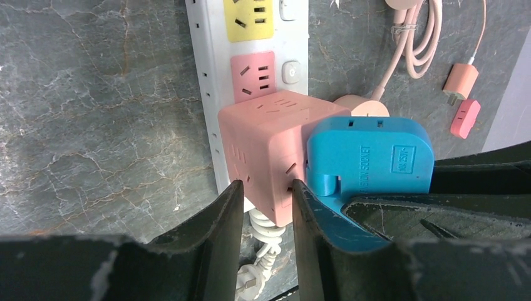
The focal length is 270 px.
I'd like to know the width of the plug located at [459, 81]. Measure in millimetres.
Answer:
About 39 mm.
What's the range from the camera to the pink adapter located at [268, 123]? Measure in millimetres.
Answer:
About 141 mm.
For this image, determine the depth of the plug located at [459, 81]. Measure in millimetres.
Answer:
About 395 mm.
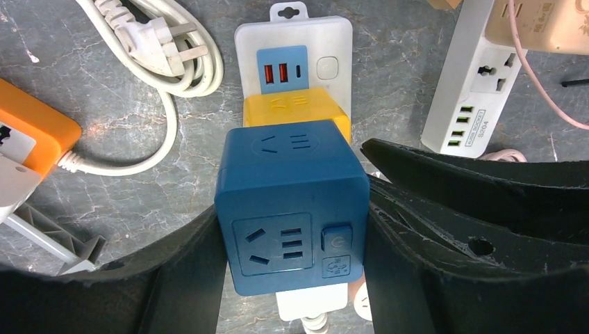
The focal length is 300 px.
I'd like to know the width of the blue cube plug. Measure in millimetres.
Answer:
About 57 mm.
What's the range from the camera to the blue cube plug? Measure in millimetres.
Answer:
About 109 mm.
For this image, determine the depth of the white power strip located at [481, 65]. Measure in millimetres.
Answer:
About 233 mm.
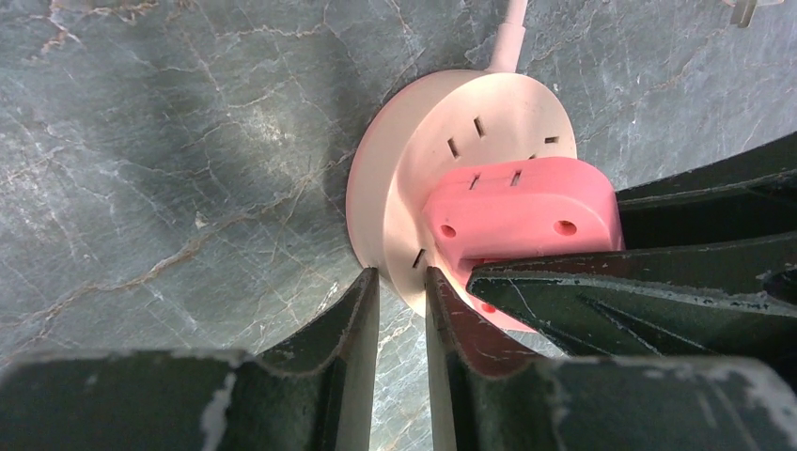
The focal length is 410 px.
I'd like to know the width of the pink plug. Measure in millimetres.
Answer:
About 28 mm.
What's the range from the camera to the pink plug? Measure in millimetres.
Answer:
About 108 mm.
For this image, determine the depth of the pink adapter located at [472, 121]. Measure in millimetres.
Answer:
About 139 mm.
